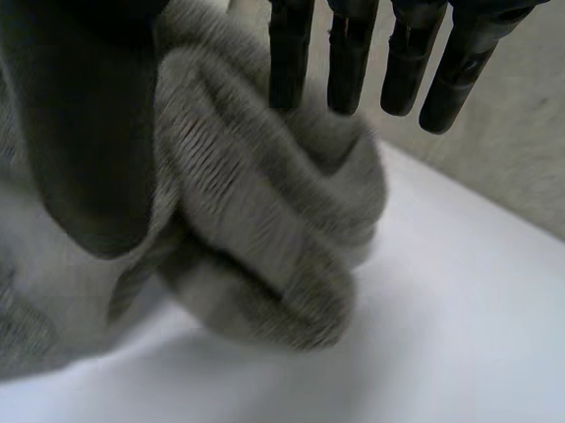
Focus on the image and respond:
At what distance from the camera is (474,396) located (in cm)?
27.8

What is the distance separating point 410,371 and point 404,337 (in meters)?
0.030

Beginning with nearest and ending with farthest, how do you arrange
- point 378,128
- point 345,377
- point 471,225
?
point 345,377 < point 471,225 < point 378,128

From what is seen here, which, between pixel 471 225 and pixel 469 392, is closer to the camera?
pixel 469 392

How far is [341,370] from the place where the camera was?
0.876 ft

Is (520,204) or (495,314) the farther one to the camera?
(520,204)

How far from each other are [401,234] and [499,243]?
0.143 metres

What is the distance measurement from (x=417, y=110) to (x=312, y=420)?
1.784 ft

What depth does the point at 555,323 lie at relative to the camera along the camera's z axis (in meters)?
0.368

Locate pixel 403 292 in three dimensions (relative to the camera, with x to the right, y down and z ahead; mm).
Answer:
(109, 73, 347)

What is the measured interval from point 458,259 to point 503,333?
97mm

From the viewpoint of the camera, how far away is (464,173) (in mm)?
605

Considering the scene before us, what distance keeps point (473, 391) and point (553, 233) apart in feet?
1.193

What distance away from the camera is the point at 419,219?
0.467 m

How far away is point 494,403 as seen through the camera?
277mm

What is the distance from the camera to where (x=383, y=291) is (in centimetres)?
34.1

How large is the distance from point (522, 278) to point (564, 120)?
24.5 cm

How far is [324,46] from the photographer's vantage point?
0.742m

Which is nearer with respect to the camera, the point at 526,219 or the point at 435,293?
the point at 435,293

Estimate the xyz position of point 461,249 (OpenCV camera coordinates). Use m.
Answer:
(0.203, 0.044, 0.437)

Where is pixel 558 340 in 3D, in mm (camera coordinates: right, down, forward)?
(253, 118, 350)

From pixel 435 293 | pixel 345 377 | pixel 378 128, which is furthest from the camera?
pixel 378 128

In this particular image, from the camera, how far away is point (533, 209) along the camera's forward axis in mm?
550
